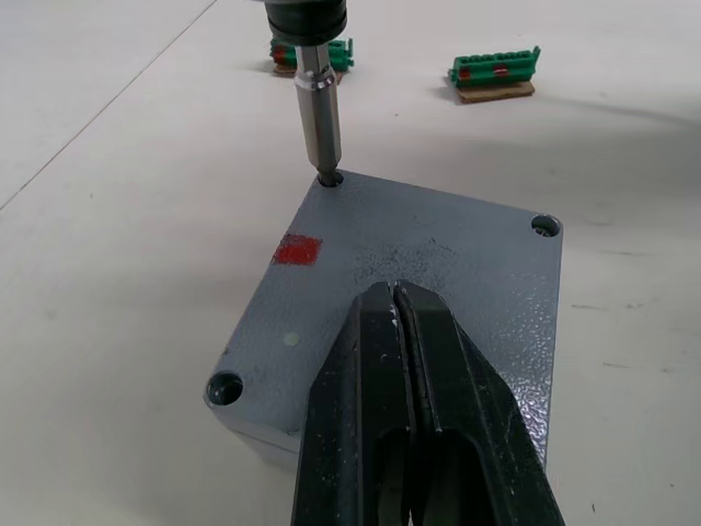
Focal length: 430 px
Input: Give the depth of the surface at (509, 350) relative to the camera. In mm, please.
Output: 95
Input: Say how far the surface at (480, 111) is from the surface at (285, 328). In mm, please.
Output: 182
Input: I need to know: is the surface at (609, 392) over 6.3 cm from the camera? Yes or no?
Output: Yes.
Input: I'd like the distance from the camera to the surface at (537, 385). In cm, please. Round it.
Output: 9
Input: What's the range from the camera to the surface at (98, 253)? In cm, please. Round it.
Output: 18
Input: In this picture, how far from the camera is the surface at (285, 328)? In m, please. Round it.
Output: 0.10
